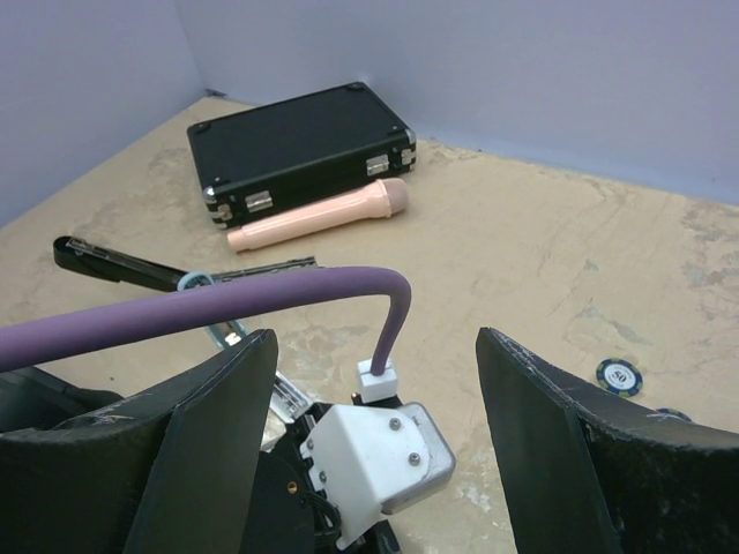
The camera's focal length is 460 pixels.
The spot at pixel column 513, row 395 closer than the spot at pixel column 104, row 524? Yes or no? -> no
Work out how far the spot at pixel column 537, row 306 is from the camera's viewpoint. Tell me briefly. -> Close to 485 mm.
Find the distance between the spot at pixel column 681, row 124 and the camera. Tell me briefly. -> Close to 565 mm.
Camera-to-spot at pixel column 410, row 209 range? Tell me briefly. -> That's 610 mm.
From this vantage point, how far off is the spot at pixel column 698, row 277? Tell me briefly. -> 495 mm, roughly.
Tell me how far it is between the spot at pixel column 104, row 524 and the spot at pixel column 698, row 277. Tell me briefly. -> That's roughly 584 mm.
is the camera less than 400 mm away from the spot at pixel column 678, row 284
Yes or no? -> no
